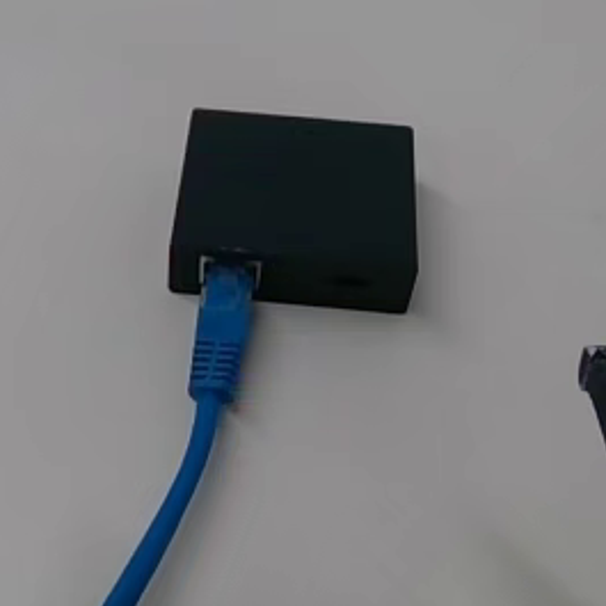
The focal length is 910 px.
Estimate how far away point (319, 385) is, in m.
0.19
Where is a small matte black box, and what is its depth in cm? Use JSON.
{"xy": [303, 197], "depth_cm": 20.3}
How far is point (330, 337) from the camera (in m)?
0.20
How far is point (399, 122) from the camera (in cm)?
24.1
